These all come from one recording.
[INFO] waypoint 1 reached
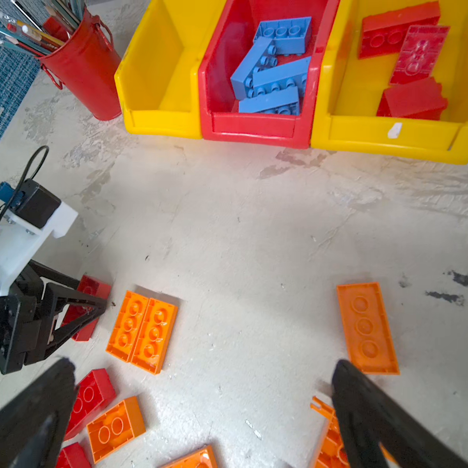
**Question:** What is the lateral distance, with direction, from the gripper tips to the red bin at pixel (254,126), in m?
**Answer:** right: 0.06

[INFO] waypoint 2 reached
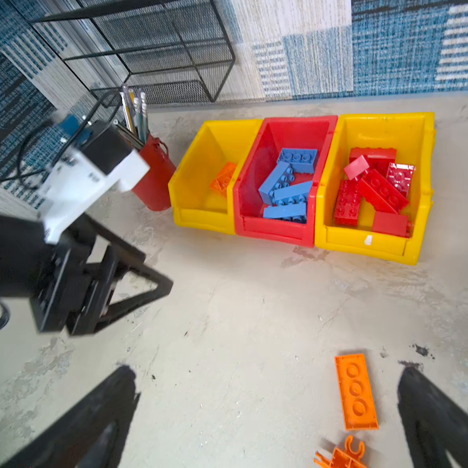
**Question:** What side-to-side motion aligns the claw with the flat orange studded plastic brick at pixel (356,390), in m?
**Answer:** right: 0.10

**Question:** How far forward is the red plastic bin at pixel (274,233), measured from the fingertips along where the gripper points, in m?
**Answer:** 0.28

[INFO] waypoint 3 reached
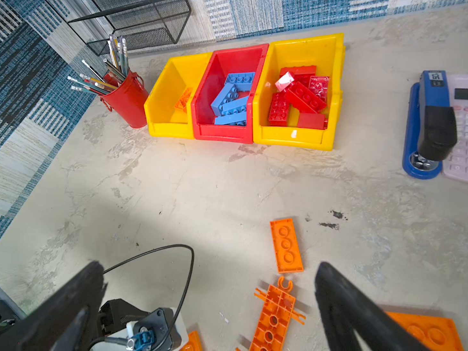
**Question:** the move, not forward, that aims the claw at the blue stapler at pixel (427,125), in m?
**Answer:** right: 0.26 / up: 0.00

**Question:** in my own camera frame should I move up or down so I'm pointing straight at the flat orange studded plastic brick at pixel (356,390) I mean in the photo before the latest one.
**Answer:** down

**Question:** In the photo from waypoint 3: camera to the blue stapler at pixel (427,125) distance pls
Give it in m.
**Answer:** 0.26

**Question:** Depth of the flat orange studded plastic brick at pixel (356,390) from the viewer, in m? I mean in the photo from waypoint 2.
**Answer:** 0.28

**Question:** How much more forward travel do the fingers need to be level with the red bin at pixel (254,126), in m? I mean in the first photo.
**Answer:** 0.23

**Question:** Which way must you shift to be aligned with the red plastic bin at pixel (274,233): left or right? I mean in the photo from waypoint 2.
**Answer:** right

